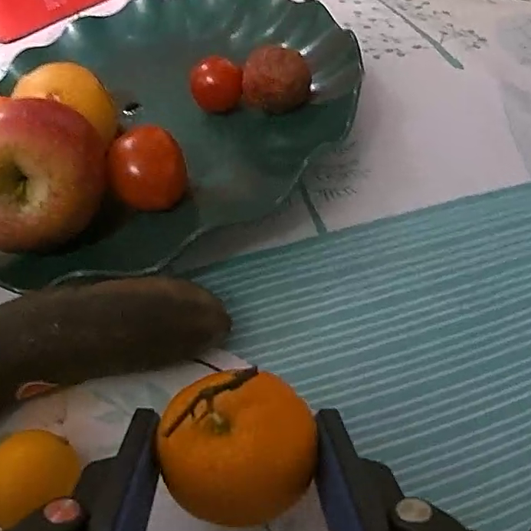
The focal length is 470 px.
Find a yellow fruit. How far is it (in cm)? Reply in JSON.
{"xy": [73, 92], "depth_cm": 18.7}
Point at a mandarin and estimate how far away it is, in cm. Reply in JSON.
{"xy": [237, 447], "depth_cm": 9.9}
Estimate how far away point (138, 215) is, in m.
0.192
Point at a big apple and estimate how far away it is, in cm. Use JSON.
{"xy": [24, 173], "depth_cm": 15.2}
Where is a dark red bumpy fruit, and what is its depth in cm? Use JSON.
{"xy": [276, 80], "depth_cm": 18.6}
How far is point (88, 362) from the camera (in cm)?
14.7
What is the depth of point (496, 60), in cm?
21.5
